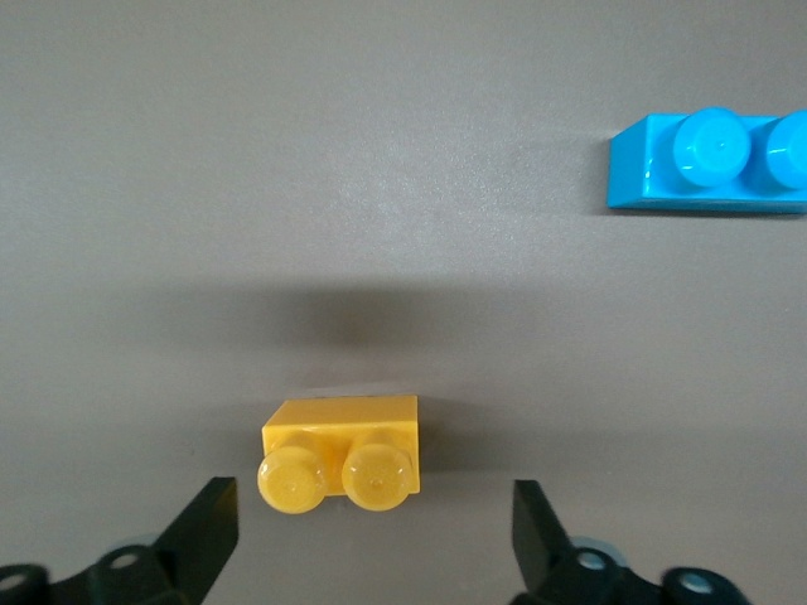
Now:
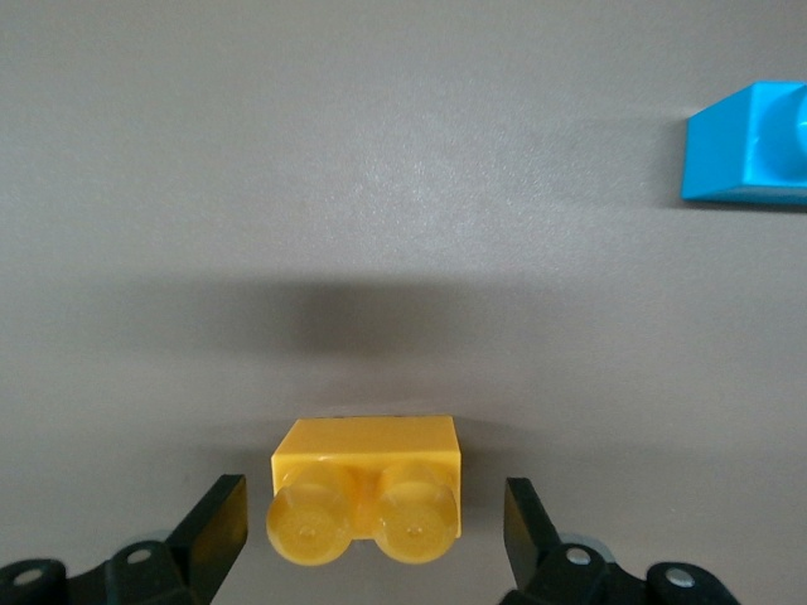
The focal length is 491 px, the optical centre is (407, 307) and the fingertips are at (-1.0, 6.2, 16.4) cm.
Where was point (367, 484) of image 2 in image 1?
[342, 448]
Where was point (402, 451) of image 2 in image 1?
[371, 422]
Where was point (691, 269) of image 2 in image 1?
[618, 266]
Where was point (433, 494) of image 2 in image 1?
[391, 454]
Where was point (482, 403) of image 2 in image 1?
[444, 384]
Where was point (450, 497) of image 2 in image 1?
[407, 457]
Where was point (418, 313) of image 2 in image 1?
[386, 309]
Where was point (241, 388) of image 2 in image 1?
[237, 374]
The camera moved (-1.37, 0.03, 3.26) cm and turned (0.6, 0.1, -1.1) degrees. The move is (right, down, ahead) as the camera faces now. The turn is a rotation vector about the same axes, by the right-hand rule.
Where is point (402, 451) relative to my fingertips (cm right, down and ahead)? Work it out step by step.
Match in image 1: (371, 422)
Lens distortion: small
With the camera's turn undone = (371, 422) rotated by (-0.6, -0.1, 1.1) degrees = (368, 427)
Parallax in x = 368 − 402 = -34 px
Pixels from centre = 368 − 407 = -39 px
Depth = (focal length × move right − pixels from centre × move ahead) / parallax = (491 × (-1.37) − (-39) × 3.26) / (-34) = (-672.67 − (-127.14)) / (-34) = -545.53 / (-34) = 16.0 cm
Right of the camera = (x − centre x) × depth / focal length = (402 − 407) × 16.0 / 491 = -0.2 cm
Down from the camera = (y − centre y) × depth / focal length = (451 − 307) × 16.0 / 491 = 4.7 cm
Offset = (right, down, depth) − fingertips = (-0.2, 4.7, 16.0) − (-1.0, 6.2, 16.4) = (0.8, -1.5, -0.4) cm
Is that point where the fingertips would close? maybe
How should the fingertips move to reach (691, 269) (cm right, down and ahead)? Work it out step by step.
Match in image 1: (618, 266)
Lens distortion: small
With the camera's turn undone = (618, 266) rotated by (-0.6, -0.1, 1.1) degrees = (618, 275)
Parallax in x = 618 − 691 = -73 px
Pixels from centre = 618 − 407 = 211 px
Depth = (focal length × move right − pixels from centre × move ahead) / parallax = (491 × (-1.37) − 211 × 3.26) / (-73) = (-672.67 − 687.86) / (-73) = -1360.53 / (-73) = 18.6 cm
Right of the camera ≈ 10.9 cm
Down from the camera ≈ -1.5 cm
Offset = (right, down, depth) − fingertips = (10.9, -1.5, 18.6) − (-1.0, 6.2, 16.4) = (11.9, -7.7, 2.2) cm
Is that point where the fingertips would close? no
